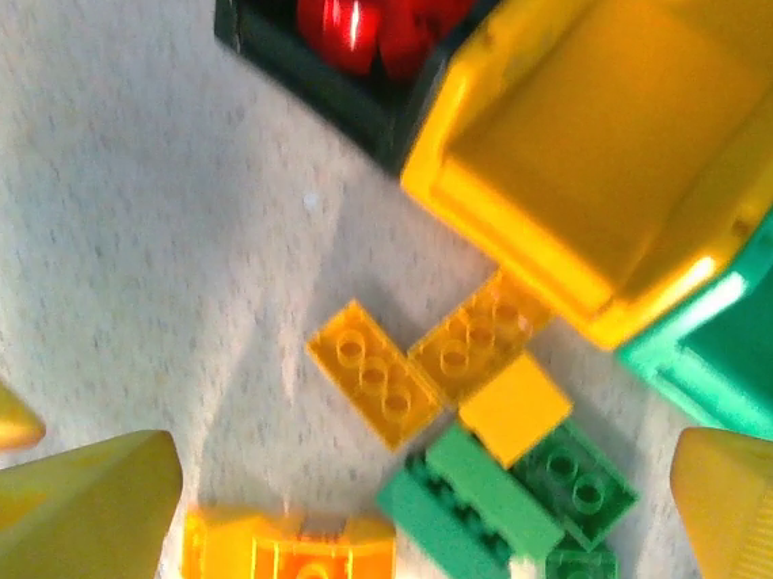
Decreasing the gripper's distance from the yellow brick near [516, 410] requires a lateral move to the right.
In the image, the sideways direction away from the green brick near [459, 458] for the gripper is left.
